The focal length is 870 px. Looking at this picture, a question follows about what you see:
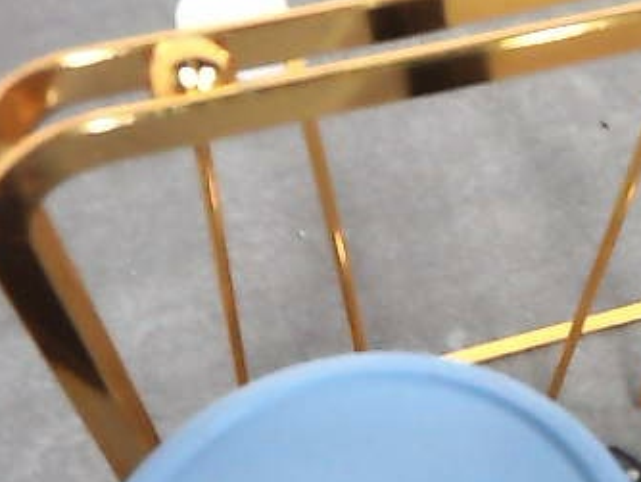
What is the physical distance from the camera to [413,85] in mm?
105

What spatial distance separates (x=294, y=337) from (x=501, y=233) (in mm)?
85

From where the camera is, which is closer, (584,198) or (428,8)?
(428,8)

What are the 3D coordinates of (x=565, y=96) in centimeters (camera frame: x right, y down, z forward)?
(10.2, -6.0, 36.0)

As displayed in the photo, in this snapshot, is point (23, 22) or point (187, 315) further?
point (23, 22)

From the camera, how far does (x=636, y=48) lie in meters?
0.112

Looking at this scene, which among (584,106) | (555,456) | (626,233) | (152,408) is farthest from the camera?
(584,106)

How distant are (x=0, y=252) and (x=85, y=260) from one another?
214mm

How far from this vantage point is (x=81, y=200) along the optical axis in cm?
34.1

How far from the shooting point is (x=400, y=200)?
0.328m

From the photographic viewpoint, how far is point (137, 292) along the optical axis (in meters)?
0.307

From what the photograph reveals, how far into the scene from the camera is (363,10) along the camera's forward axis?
0.115 m

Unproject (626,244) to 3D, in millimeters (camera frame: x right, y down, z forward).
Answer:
(109, 1, 304)

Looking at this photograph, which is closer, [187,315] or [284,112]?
[284,112]

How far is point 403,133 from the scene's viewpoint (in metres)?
0.353

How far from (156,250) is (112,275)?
0.018 m

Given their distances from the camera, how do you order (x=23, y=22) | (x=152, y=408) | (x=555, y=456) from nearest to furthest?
(x=555, y=456) → (x=152, y=408) → (x=23, y=22)

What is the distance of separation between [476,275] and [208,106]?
0.212m

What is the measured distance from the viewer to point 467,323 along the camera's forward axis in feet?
0.939

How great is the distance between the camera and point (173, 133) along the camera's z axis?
10.1 cm

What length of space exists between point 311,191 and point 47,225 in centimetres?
22.7

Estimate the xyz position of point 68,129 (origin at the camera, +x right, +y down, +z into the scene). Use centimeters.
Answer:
(-2.7, -1.2, 10.0)
